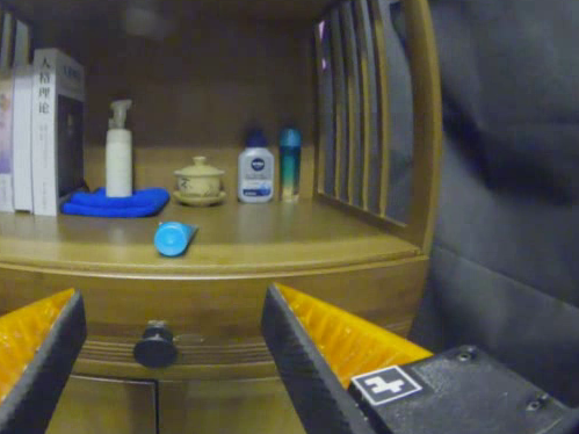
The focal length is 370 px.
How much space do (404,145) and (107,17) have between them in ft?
2.66

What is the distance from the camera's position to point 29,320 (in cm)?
10.4

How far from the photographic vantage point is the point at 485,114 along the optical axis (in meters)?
0.79

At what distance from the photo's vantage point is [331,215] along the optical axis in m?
0.55

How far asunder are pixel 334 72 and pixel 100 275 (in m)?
0.47

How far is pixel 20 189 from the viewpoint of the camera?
1.367 feet

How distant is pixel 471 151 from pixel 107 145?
2.743 ft

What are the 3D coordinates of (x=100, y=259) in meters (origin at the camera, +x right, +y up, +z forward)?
(-0.168, -0.050, 0.310)

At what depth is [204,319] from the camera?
1.059ft

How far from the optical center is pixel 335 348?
115mm

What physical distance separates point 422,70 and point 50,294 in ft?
1.40

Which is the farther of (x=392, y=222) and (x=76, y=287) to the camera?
(x=392, y=222)

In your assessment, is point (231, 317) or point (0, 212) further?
point (0, 212)

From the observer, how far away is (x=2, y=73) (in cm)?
36.3

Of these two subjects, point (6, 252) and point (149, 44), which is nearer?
point (6, 252)

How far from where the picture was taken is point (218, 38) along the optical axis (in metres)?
0.57

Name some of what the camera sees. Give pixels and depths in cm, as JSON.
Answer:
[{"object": "small lidded pot", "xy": [198, 180], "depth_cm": 55.9}, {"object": "white pump bottle", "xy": [118, 150], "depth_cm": 54.1}, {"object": "countertop", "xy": [71, 245], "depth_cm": 33.7}, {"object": "folded blue cloth", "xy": [117, 202], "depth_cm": 47.1}]

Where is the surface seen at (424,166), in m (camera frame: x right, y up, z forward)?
(0.140, 0.050, 0.360)
